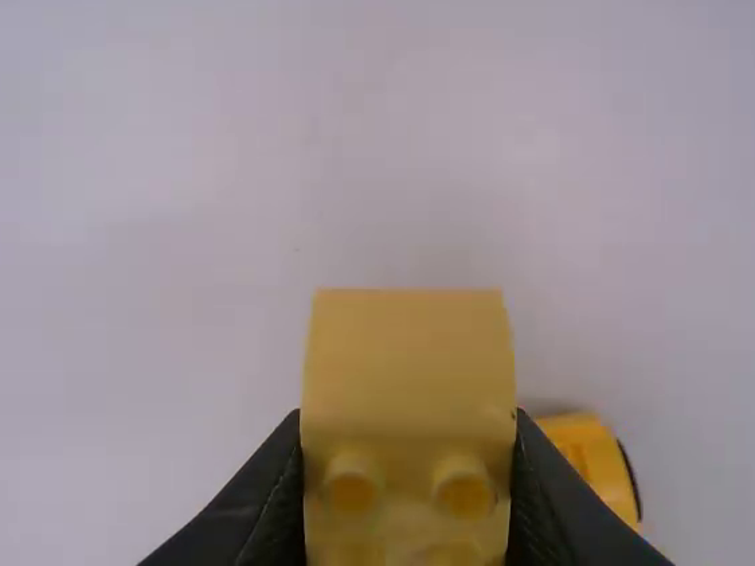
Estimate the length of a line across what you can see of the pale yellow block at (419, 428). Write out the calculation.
True size ≈ 3.3 cm
Endpoints: (301, 428), (515, 428)
Size in the image = 515 − 301 = 214 px
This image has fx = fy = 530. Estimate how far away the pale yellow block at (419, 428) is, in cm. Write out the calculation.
Distance = focal length × true size / size in the image = 530 × 3.3 / 214 = 8.2 cm
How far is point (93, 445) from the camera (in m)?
0.217
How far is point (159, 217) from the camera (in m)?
0.207
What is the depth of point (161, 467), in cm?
21.4
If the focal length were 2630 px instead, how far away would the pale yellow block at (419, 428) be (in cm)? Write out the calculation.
Distance = focal length × true size / size in the image = 2630 × 3.3 / 214 = 40.6 cm
